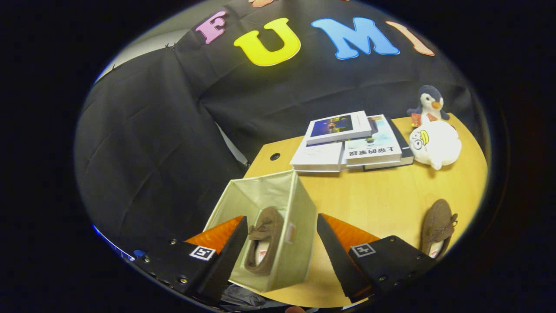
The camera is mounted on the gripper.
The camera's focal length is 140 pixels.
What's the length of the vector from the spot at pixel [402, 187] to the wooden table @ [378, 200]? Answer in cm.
8.2

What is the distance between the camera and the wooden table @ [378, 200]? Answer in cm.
28.9

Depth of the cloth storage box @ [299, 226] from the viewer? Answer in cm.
23.2

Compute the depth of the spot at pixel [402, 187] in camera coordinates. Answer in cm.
26.7

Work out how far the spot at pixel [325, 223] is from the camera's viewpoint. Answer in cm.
11.9

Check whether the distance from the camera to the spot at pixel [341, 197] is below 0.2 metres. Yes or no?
no

